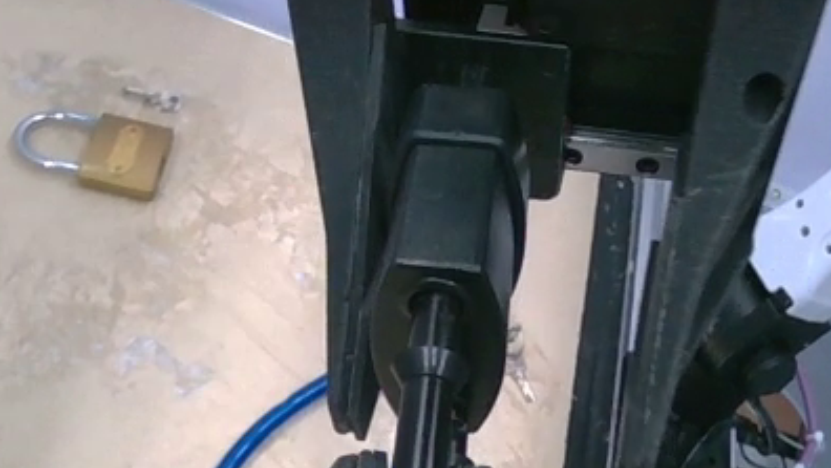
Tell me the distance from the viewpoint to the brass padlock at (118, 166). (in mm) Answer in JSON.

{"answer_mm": 627}

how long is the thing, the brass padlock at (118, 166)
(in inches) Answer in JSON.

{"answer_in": 4.2}

